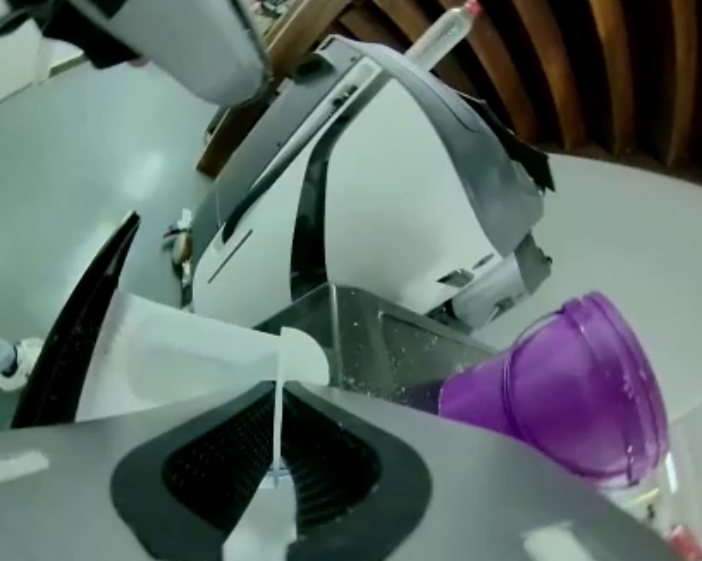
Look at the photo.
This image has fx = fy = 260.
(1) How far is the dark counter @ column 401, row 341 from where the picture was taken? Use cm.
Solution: About 23.3 cm from the camera.
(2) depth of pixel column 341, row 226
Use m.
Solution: 0.441 m, roughly.
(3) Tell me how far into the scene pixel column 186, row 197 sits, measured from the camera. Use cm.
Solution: Approximately 132.2 cm.
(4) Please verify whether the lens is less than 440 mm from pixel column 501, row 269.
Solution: nope
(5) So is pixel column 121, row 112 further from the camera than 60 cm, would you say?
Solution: yep
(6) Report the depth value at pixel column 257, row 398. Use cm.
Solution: About 9.2 cm.
